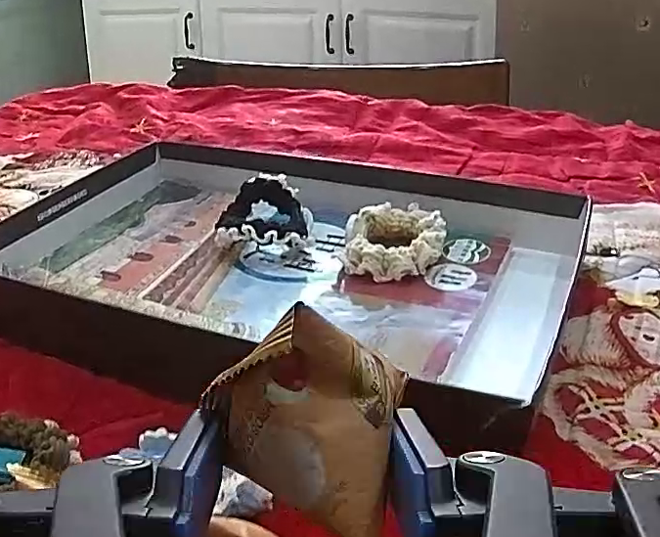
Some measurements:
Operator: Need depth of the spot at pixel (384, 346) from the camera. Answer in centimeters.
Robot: 34.8 cm
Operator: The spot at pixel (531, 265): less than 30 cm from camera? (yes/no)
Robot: no
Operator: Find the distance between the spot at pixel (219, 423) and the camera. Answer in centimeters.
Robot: 12.3 cm
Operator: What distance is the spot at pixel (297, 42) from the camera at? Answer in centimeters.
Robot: 198.8 cm
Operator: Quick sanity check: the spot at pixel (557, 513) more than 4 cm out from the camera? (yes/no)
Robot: yes
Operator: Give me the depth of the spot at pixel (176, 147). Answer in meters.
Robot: 0.532 m
